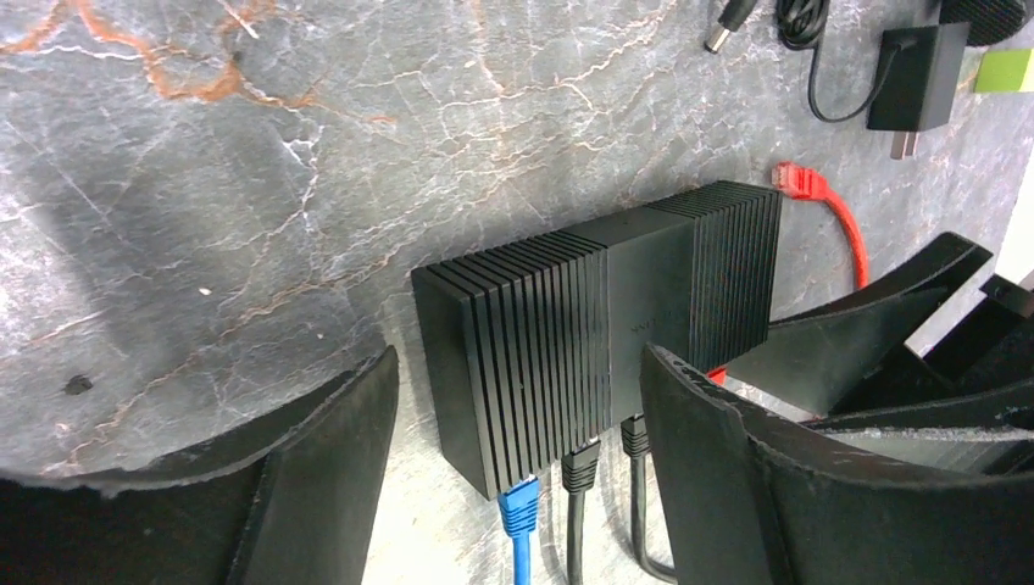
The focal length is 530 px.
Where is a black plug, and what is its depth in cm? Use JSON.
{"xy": [921, 51], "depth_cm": 24.7}
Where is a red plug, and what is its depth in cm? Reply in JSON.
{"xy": [799, 182], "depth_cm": 24.1}
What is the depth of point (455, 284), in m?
0.14
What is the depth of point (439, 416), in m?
0.17
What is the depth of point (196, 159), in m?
0.11
